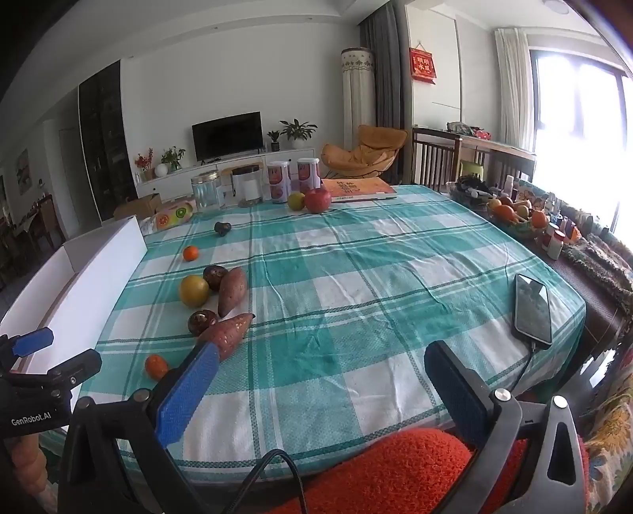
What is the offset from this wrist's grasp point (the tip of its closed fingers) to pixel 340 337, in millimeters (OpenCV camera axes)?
(23, 42, 156)

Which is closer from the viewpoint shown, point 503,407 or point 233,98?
point 503,407

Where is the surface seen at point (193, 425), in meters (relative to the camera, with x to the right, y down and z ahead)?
(-0.129, 0.155, 0.185)

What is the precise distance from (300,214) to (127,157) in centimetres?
316.6

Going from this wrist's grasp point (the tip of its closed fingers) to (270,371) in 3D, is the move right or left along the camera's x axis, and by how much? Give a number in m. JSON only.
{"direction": "left", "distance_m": 0.055}

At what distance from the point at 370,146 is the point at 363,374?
2.529 meters

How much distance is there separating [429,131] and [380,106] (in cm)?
76.3

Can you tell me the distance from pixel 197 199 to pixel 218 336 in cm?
54.7

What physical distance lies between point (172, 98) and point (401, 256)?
333.1 cm

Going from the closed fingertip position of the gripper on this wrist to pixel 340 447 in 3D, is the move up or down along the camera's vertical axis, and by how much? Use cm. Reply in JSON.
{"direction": "down", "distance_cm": 12.0}

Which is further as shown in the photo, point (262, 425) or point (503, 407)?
point (262, 425)

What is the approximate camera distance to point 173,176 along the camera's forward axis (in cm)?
245.1

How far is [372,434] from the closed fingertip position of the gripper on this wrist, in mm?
133

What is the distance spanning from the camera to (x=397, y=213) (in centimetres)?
58.5

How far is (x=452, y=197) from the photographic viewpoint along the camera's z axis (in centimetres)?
86.3

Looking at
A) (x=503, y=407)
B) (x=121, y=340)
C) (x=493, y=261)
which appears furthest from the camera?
(x=493, y=261)

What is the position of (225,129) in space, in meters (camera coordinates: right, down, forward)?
(-1.154, -1.733, 2.442)

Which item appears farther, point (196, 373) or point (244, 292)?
point (244, 292)

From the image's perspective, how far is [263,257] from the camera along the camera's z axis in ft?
1.455

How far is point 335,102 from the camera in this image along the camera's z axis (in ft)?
8.364

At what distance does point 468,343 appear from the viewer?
25.6cm

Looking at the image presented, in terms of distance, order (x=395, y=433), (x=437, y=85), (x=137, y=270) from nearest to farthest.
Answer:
(x=395, y=433) < (x=137, y=270) < (x=437, y=85)

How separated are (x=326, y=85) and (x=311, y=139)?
786 mm

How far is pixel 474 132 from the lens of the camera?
1.916 metres

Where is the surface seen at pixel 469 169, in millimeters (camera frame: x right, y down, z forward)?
(1394, -962, 1815)

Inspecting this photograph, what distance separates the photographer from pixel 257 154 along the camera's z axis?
2.695 m

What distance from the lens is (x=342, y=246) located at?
1.523 feet
